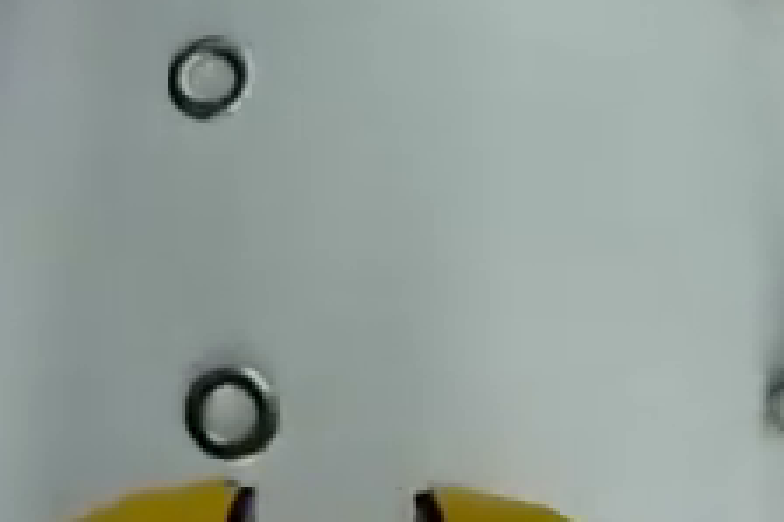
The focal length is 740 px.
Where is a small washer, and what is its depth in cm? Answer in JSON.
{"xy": [229, 404], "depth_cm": 14.4}
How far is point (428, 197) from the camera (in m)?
0.153
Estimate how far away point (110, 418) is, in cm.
14.5
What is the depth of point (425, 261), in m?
0.150
